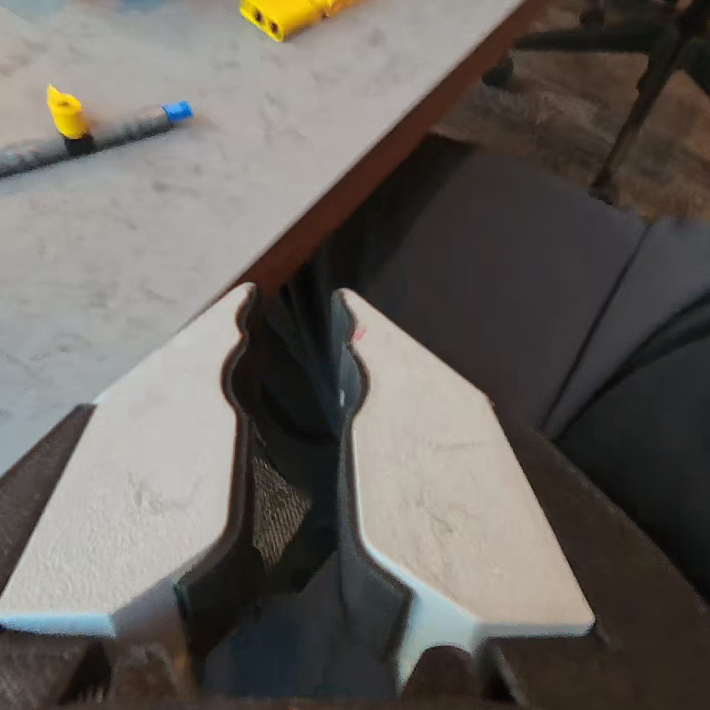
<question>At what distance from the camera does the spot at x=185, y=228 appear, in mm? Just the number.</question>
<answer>161</answer>
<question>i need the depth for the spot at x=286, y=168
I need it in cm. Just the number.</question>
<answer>18.0</answer>
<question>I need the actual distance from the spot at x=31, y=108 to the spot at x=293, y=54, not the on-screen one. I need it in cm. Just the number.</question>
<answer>9.2</answer>
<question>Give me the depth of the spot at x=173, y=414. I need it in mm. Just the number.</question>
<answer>90</answer>
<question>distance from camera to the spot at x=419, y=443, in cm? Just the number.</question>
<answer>8.9</answer>
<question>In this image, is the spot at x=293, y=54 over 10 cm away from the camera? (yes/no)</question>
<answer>Yes.</answer>
